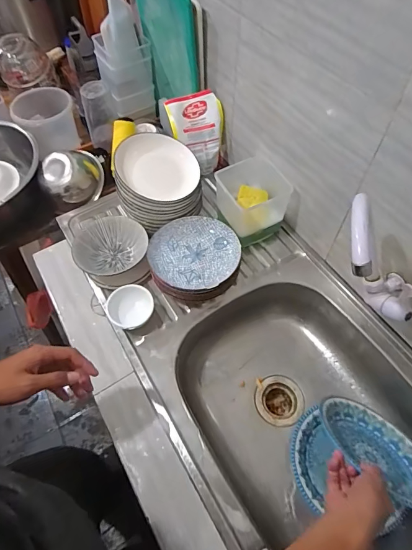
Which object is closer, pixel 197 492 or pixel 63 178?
pixel 197 492

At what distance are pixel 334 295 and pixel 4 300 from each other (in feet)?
4.804

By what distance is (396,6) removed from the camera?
1.544 feet

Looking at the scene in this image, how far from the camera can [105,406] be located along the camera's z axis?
0.710 metres

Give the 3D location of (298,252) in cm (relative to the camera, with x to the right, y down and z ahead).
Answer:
(22.8, -5.6, 92.7)

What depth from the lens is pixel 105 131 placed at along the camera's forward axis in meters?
1.054

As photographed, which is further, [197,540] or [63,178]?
[63,178]

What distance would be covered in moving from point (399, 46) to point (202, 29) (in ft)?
1.624

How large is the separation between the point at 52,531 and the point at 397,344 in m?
0.665

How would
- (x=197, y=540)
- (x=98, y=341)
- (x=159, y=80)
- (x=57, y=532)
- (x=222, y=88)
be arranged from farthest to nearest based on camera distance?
1. (x=159, y=80)
2. (x=222, y=88)
3. (x=98, y=341)
4. (x=197, y=540)
5. (x=57, y=532)

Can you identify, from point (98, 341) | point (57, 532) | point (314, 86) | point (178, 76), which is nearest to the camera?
point (57, 532)

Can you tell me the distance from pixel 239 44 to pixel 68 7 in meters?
0.842

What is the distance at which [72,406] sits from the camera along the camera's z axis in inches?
57.87

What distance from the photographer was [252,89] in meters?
0.810

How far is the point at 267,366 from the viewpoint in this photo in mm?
878

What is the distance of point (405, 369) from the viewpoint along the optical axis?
780 millimetres

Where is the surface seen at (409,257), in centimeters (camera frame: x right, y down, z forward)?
(35.8, -3.1, 66.7)

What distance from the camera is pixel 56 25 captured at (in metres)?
1.276

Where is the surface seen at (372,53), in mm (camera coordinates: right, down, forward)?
(249, -332, 546)

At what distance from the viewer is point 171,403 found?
0.735m

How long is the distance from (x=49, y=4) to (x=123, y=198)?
90.9cm

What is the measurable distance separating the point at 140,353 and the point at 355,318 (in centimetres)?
46.0

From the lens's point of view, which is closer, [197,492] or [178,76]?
[197,492]
